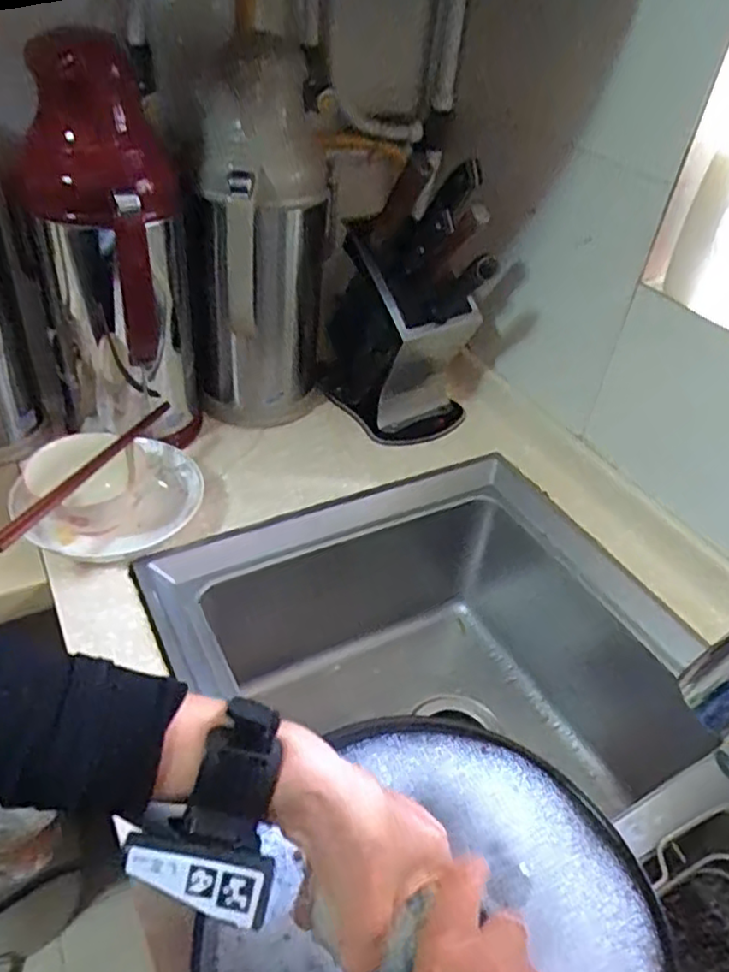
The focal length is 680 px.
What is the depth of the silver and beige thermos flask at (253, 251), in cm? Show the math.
Endpoints: (271, 33), (247, 428)
Physical span ≈ 46.1 cm
Span in pixels = sqrt((271 - 247)^2 + (428 - 33)^2) = 396 px
Depth = focal length * physical span / span in pixels = 680 * 46.1 / 396 = 79.2 cm
